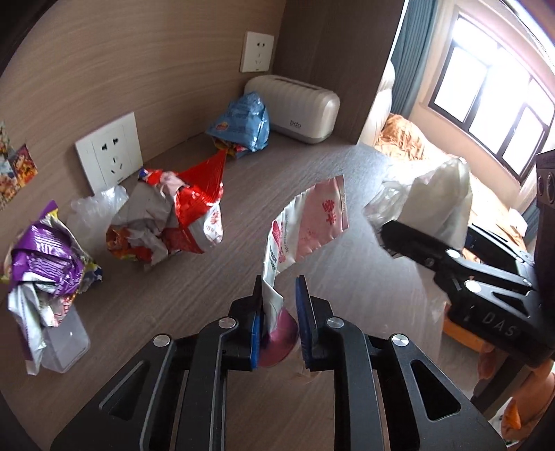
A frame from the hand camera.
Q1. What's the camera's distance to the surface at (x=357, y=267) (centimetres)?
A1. 20.5

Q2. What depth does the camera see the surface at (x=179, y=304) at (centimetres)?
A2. 15.2

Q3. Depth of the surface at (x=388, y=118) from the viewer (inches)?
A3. 57.1

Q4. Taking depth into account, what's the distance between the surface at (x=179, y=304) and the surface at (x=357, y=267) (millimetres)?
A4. 170

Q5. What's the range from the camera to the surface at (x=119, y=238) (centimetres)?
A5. 13.3

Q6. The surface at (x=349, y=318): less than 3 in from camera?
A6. no

